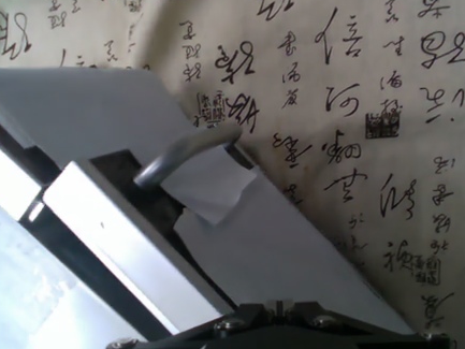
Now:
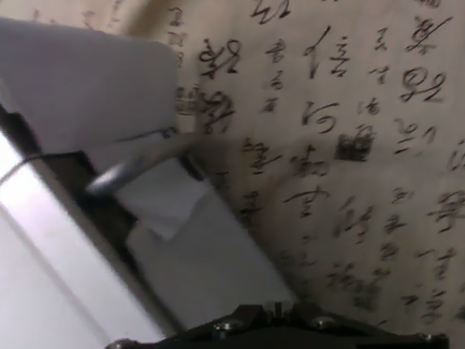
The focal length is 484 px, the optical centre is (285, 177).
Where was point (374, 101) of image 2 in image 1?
[395, 74]
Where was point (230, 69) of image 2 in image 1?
[247, 70]
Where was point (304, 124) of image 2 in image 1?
[328, 110]
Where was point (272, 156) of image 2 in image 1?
[302, 147]
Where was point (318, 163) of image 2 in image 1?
[350, 146]
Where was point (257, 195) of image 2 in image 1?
[295, 188]
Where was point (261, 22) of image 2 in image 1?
[267, 18]
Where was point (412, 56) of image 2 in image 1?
[426, 21]
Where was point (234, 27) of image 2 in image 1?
[243, 28]
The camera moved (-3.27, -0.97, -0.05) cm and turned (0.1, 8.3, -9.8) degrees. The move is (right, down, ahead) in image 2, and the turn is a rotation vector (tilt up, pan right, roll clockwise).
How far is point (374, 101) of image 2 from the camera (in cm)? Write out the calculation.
Same point in image 1: (395, 74)
Lens distortion: small
Corrected for the turn = (395, 74) rotated by (-0.1, -8.3, 9.8) degrees = (339, 91)
Shift in x = 339 - 374 = -35 px
Pixels from centre = 339 - 285 = 54 px
Depth = (focal length · move right - pixels from centre · move ahead) / shift = (484 · (-3.27) - 54 · (-0.05)) / (-35) = (-1582.68 - (-2.7)) / (-35) = -1579.98 / (-35) = 45.1 cm
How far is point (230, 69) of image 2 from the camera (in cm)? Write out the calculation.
Same point in image 1: (247, 70)
Lens distortion: small
Corrected for the turn = (247, 70) rotated by (-0.1, -8.3, 9.8) degrees = (195, 58)
Shift in x = 195 - 230 = -35 px
Pixels from centre = 195 - 285 = -90 px
Depth = (focal length · move right - pixels from centre · move ahead) / shift = (484 · (-3.27) - (-90) · (-0.05)) / (-35) = (-1582.68 - 4.5) / (-35) = -1587.18 / (-35) = 45.3 cm
